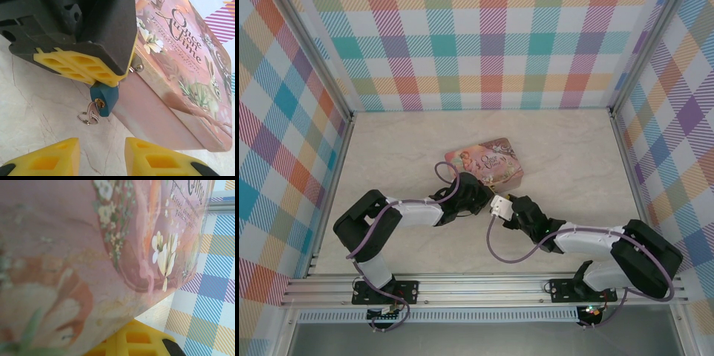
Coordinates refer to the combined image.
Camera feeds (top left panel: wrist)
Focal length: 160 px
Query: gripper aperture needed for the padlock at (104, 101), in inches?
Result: 0.8 inches
